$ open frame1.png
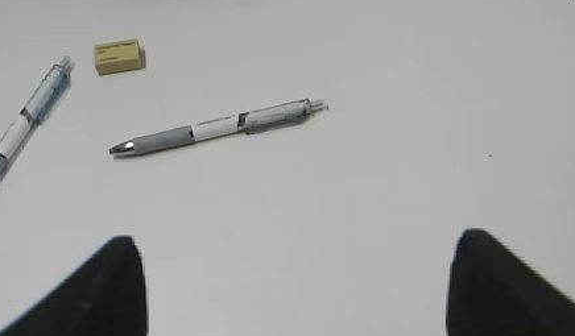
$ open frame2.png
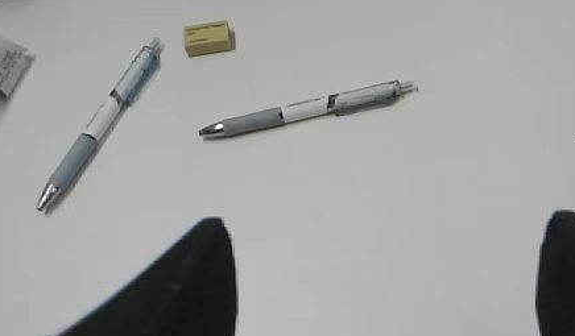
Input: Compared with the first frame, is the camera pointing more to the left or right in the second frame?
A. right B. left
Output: B
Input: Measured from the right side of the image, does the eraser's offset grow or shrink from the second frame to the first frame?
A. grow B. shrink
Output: A
